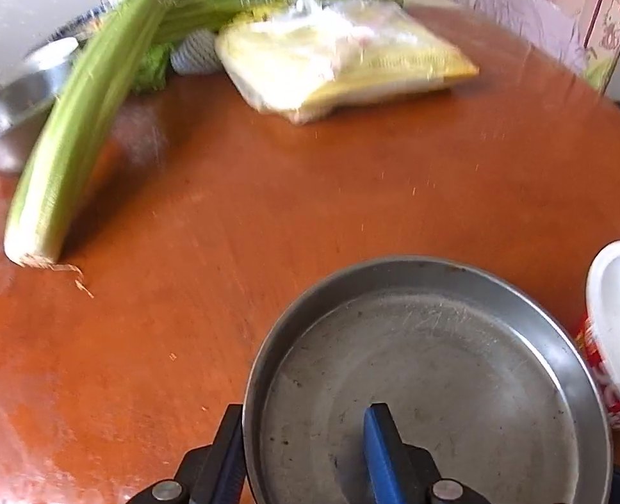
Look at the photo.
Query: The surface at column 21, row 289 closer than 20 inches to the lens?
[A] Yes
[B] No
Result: A
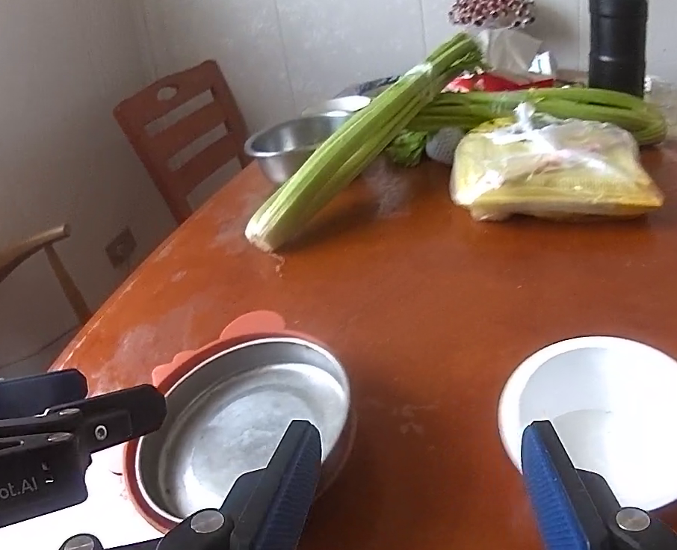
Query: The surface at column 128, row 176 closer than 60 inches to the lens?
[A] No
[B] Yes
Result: B
